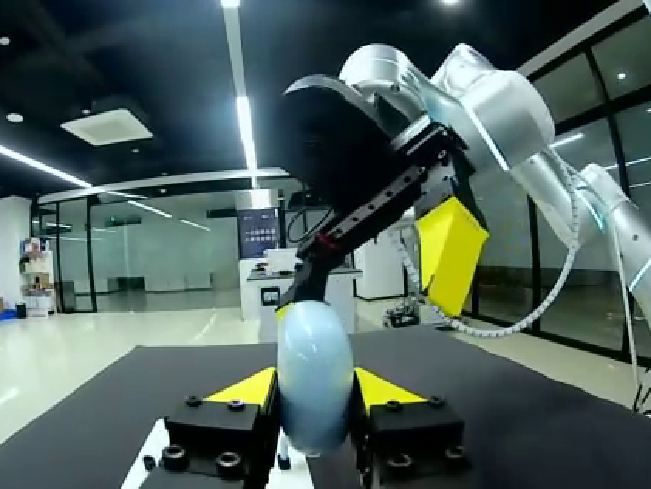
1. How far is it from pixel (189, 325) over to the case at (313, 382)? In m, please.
Approximately 3.99 m.
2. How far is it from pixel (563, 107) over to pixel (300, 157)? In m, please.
Approximately 3.05 m.
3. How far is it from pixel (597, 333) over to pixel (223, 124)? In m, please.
Approximately 4.49 m.
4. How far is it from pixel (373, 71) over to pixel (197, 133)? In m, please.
Approximately 4.28 m.
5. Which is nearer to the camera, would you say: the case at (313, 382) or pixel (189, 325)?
The case at (313, 382).
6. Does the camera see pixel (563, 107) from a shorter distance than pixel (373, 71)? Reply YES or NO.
NO.
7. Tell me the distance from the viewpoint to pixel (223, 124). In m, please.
Approximately 3.80 m.
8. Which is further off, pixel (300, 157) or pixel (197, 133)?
Pixel (197, 133).
